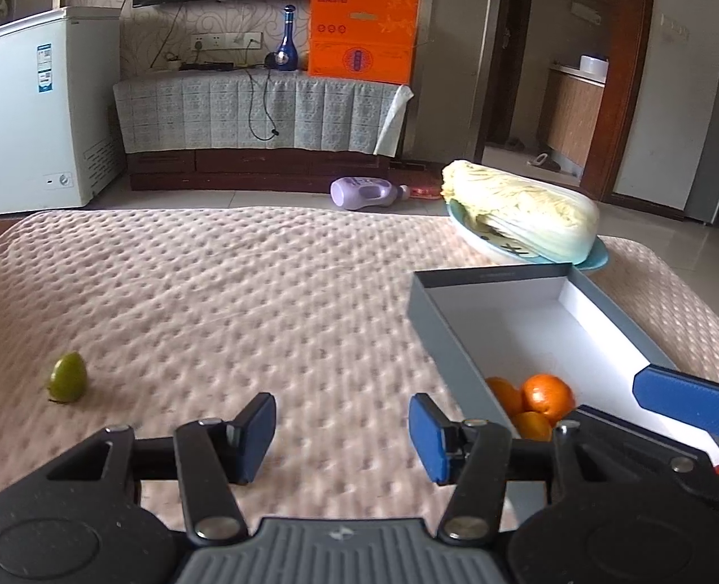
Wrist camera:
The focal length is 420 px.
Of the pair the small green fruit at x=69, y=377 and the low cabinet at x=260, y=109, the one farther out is the low cabinet.
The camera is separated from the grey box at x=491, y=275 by 0.35 metres.
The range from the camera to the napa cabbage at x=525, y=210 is 0.44 metres.
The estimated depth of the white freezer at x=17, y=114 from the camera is 1.15 metres.
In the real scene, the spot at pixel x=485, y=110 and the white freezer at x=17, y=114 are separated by 2.20 metres, point to point.
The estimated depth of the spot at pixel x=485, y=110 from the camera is 2.00 metres.
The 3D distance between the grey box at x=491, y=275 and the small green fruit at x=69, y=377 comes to 0.33 metres.
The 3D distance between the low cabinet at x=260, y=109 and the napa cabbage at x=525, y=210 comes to 1.40 metres.
